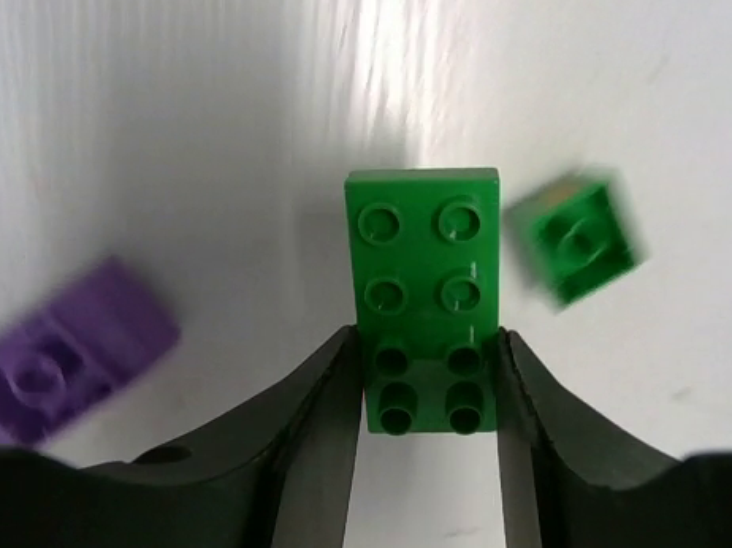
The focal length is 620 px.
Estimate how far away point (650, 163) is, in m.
0.217
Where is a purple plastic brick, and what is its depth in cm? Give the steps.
Pixel: (102, 333)
Edges: (24, 318), (88, 408)
Size in pixels = sqrt((88 - 24)^2 + (408 - 318)^2) = 110 px
Actual size: about 3.0 cm
Distance = focal length * actual size / size in pixels = 620 * 3.0 / 110 = 16.9 cm
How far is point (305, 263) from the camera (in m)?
0.199
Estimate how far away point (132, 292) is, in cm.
18.2
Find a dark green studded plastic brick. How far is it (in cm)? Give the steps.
Pixel: (422, 225)
Edges: (356, 303), (499, 300)
Size in pixels = sqrt((499 - 356)^2 + (303 - 300)^2) = 143 px
Actual size: about 3.1 cm
Distance = focal length * actual size / size in pixels = 620 * 3.1 / 143 = 13.4 cm
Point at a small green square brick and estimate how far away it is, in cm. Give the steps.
Pixel: (577, 246)
Edges: (549, 184), (600, 286)
Size in pixels = sqrt((600 - 549)^2 + (286 - 184)^2) = 114 px
Actual size: about 3.8 cm
Distance = focal length * actual size / size in pixels = 620 * 3.8 / 114 = 20.7 cm
